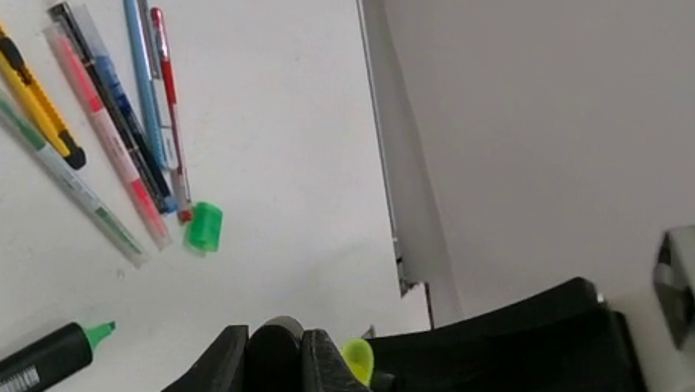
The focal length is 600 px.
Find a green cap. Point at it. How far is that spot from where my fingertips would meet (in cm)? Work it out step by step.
Where the fingertips would meet: at (275, 337), depth ~ 14.9 cm
Green cap: at (208, 218), depth ~ 44.2 cm
Ahead = object depth - fingertip depth = 44.2 - 14.9 = 29.3 cm
Right of the fingertips ~ -6.1 cm
Down from the fingertips ~ -5.7 cm
Total distance = sqrt(ahead**2 + right**2 + down**2) = sqrt(29.3**2 + (-6.1)**2 + (-5.7)**2) = 30.5 cm
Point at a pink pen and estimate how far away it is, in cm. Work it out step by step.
Pixel: (84, 88)
Edges: (50, 26), (166, 245)
Apparent size = sqrt((166 - 50)**2 + (245 - 26)**2) = 248 px
Real size ~ 15.2 cm
Depth = focal length * real size / apparent size = 600 * 15.2 / 248 = 36.8 cm
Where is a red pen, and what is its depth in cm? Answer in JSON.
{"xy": [181, 187], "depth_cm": 42.7}
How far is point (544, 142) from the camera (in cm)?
77.0
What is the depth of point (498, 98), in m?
0.779
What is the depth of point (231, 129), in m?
0.493
